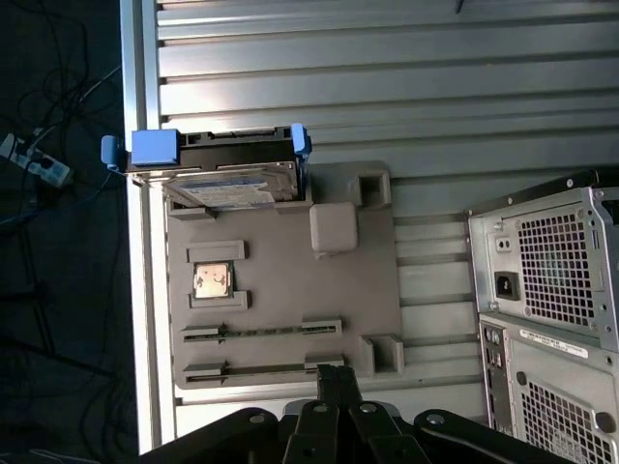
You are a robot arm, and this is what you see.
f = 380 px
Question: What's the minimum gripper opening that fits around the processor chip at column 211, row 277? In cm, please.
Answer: 3.4

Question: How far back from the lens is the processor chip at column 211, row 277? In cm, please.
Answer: 35.6

